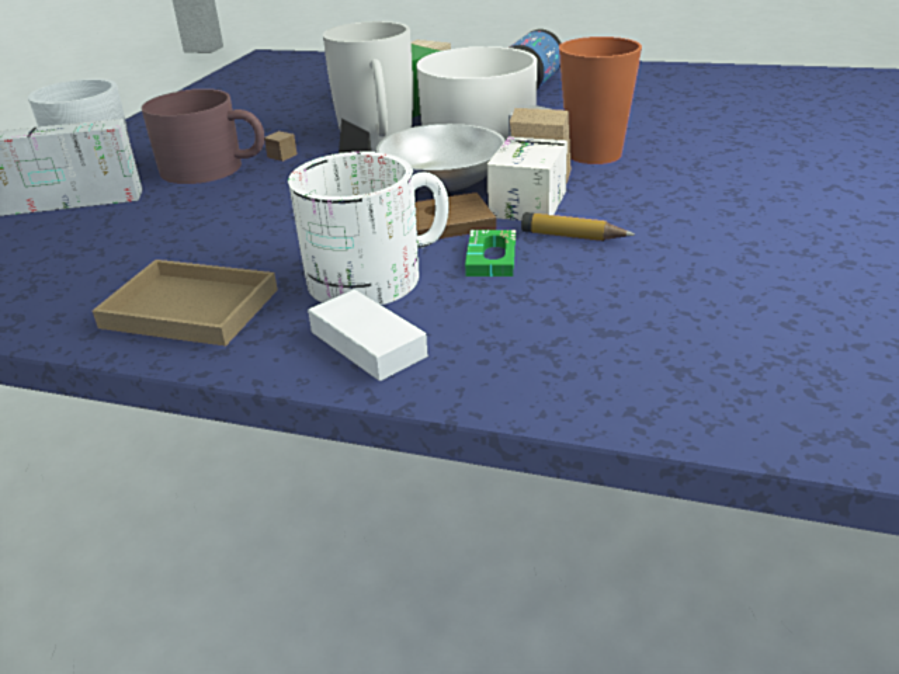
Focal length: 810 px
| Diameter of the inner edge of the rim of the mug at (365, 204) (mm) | 84 |
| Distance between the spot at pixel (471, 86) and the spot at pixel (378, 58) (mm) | 103 |
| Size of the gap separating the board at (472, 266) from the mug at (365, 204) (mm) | 26 |
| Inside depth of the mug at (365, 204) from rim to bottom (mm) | 89 |
